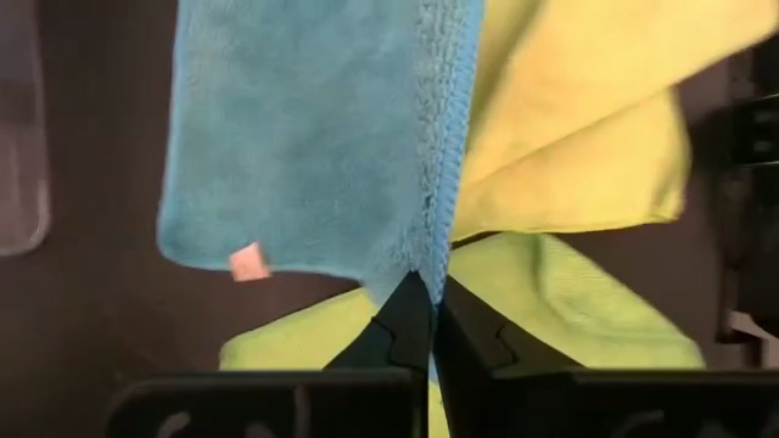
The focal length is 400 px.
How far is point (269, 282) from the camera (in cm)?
25.5
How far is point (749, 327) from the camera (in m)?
0.284
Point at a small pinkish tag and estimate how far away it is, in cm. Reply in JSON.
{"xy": [250, 260], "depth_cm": 25.3}
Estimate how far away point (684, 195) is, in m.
0.275
